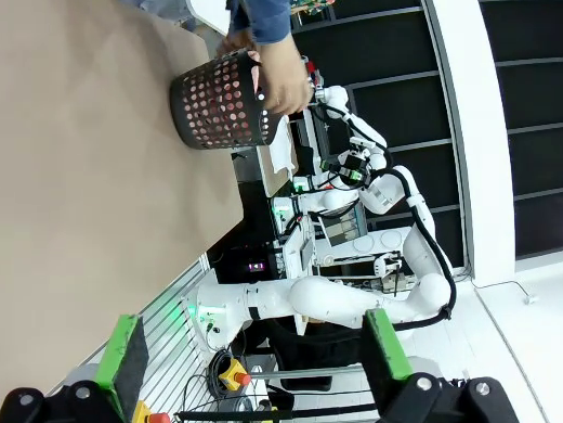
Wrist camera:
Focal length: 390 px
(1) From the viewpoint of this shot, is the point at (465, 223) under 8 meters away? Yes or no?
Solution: yes
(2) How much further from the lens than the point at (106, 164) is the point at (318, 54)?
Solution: 3.46 meters
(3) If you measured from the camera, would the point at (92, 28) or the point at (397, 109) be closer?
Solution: the point at (92, 28)
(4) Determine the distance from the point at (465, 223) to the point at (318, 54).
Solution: 2.52 meters
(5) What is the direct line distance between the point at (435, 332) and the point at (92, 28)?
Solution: 3.93 meters
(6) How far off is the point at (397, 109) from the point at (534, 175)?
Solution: 1.79 meters
